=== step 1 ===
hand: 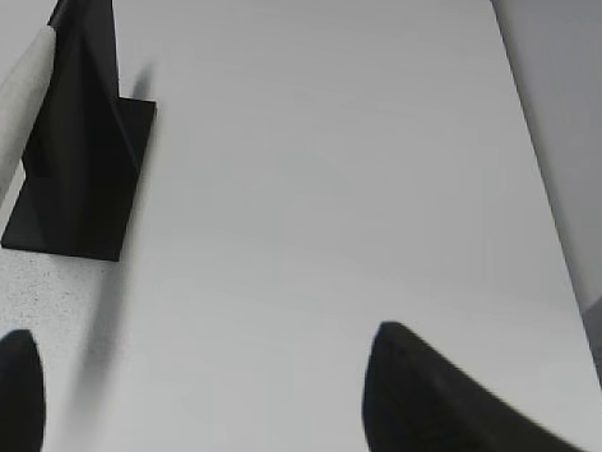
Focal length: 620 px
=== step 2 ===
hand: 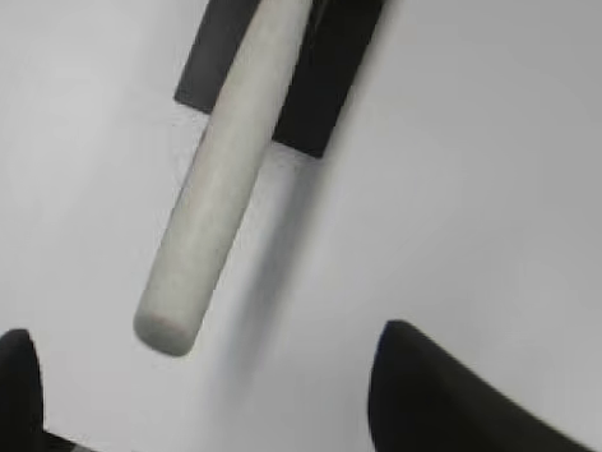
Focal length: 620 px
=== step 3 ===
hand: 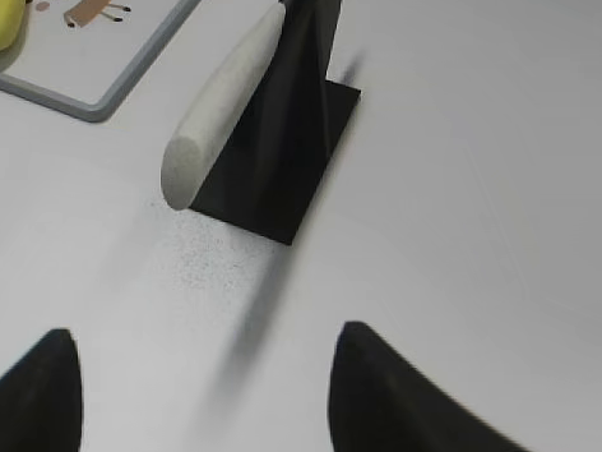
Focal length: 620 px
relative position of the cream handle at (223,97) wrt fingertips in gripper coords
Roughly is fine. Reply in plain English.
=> 1 cm right, 2 cm up and 18 cm forward in the gripper frame.
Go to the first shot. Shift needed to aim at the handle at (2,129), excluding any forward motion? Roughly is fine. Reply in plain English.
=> Move 9 cm left and 1 cm up.
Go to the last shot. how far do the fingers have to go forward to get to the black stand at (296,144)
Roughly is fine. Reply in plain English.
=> I'd say 32 cm.
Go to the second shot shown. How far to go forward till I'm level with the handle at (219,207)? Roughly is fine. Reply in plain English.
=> 6 cm ahead.
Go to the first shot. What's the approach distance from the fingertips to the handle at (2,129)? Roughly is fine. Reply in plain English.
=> Around 17 cm to go.
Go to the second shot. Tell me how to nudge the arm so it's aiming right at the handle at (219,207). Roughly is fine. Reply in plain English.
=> Move the gripper 0 cm right and 1 cm up.
